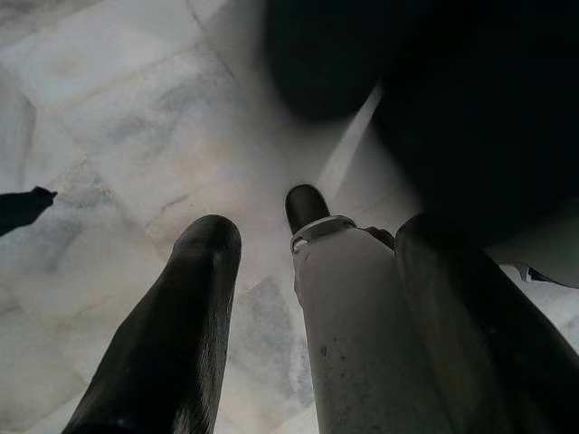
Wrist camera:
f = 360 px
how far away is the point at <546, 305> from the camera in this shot 0.670 m
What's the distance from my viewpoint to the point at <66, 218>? 0.618 m
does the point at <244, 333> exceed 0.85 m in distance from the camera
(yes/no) no
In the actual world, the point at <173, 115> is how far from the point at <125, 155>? 0.105 m
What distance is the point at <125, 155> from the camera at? 0.606 m
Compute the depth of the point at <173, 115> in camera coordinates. 0.598 m
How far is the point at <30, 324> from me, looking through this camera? 0.640 m
